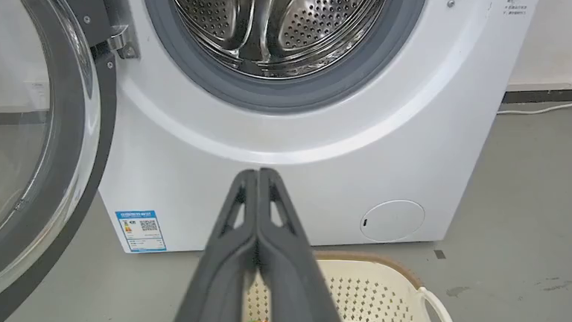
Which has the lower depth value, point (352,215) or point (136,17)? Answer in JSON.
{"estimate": "point (136,17)"}

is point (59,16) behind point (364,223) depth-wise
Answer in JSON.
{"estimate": false}

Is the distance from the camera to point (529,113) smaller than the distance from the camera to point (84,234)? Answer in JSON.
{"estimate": false}

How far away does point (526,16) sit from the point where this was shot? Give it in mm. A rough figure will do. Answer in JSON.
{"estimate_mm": 441}

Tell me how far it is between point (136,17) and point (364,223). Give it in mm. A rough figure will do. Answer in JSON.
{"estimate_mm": 487}

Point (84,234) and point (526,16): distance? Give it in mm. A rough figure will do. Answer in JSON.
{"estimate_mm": 846}

